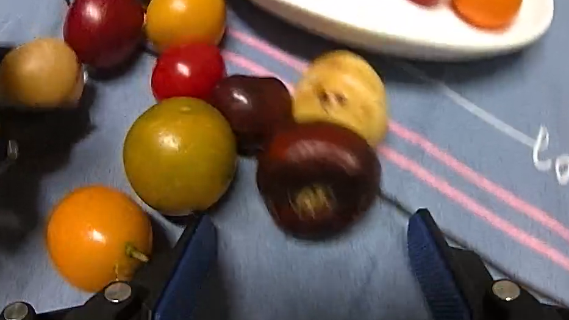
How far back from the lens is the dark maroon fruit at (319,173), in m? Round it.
The depth is 0.11 meters.

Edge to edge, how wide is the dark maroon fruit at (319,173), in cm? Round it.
Around 4 centimeters, I'd say.

